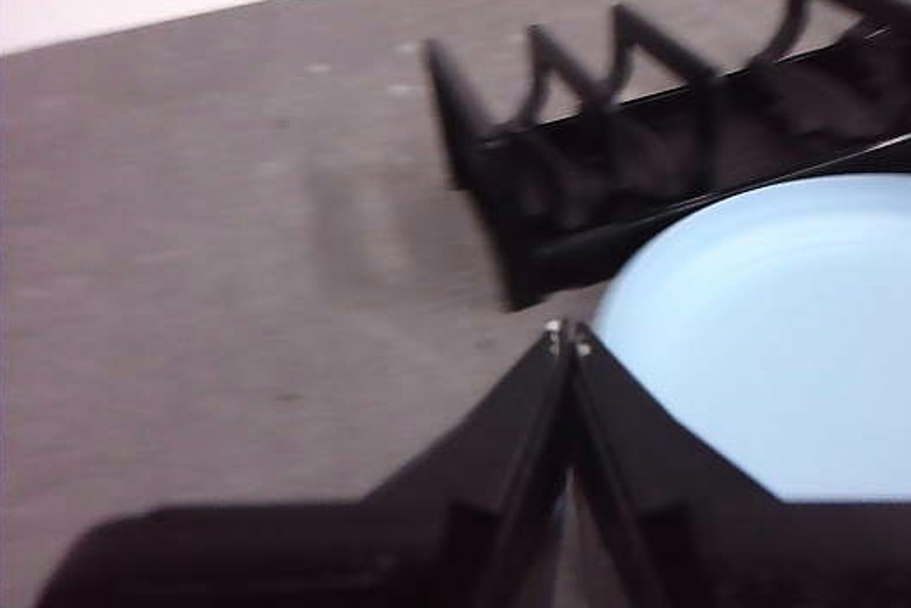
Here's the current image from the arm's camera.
How far apart sideways are the gripper tips and the blue plate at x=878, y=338, and in what direction?
right: 112 mm
Looking down the gripper's axis, how far ahead of the tips is the blue plate?
about 149 mm
